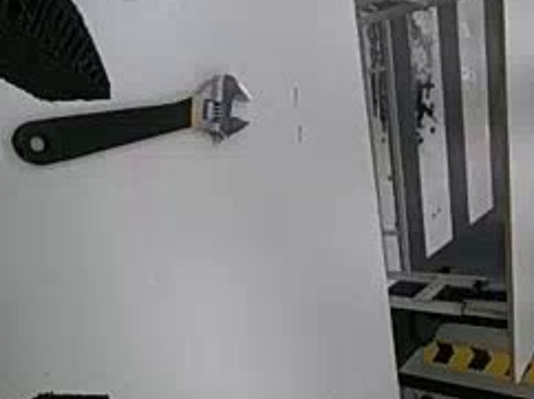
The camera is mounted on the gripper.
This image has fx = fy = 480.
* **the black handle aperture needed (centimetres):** 2.2
